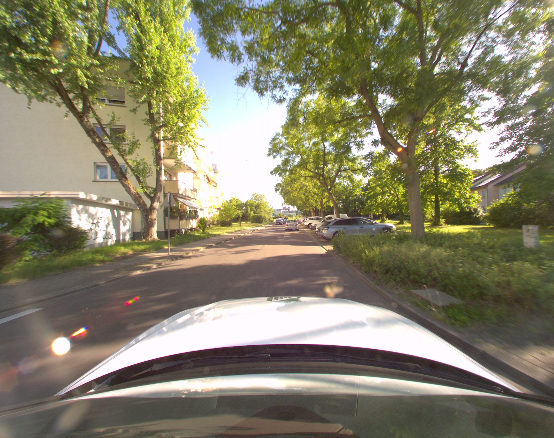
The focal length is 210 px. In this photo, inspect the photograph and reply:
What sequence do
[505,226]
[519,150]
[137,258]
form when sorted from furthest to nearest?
[505,226] → [519,150] → [137,258]

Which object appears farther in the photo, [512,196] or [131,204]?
[131,204]

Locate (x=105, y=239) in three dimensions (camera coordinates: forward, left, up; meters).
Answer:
(11.90, 10.09, -1.23)

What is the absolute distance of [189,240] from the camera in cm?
1515

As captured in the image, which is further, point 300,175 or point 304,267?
point 300,175

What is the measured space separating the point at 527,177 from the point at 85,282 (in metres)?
18.3

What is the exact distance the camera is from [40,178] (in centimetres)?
1412

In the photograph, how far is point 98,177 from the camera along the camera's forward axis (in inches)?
600

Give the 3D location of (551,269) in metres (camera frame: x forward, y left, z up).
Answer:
(3.70, -4.84, -0.90)

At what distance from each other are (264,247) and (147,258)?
5.66 m

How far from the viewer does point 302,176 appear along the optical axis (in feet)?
84.5

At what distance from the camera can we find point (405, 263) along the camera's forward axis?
15.7ft

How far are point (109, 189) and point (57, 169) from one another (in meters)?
3.31

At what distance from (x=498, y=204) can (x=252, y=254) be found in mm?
22910

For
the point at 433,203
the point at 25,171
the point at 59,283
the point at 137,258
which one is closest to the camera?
the point at 59,283

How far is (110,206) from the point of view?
12593 mm

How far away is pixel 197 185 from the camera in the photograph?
29496 millimetres

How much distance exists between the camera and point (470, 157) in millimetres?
20990

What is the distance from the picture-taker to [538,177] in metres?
9.73

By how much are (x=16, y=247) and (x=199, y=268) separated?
16.3 feet

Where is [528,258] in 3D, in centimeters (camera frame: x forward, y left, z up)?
(456, -545, -87)

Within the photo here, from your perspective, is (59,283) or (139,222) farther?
(139,222)

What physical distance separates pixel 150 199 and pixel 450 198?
85.6 feet
